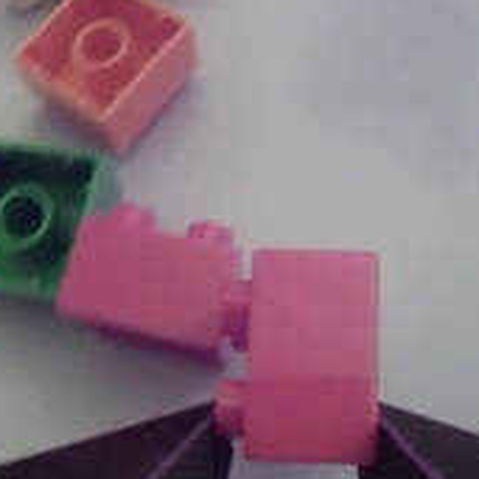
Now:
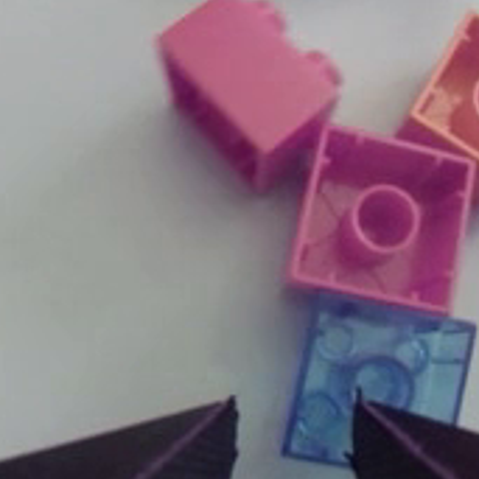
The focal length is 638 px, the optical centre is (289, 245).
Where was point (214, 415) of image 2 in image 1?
on the gripper
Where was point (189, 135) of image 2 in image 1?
out of view
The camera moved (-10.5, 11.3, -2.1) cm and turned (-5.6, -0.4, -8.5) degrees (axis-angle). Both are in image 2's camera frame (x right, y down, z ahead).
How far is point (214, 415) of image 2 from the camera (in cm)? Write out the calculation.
Match in image 1: it moves with the camera, so can't triangulate
Depth by eye ≈ 10.2 cm
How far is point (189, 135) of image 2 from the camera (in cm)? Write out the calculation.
Match in image 1: out of view, so can't triangulate
Depth by eye ≈ 14.1 cm
